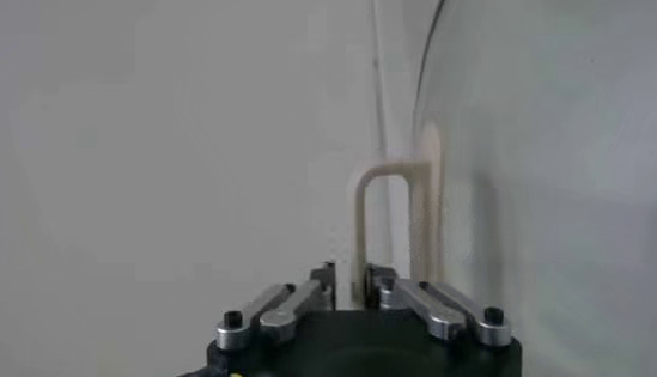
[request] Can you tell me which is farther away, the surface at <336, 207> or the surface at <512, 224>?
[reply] the surface at <336, 207>
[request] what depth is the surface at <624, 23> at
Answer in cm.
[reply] Its depth is about 11.8 centimeters.
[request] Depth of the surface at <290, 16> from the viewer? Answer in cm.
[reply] Estimated at 51.9 centimeters.
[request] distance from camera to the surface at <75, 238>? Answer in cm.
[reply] I'd say 55.5 centimeters.
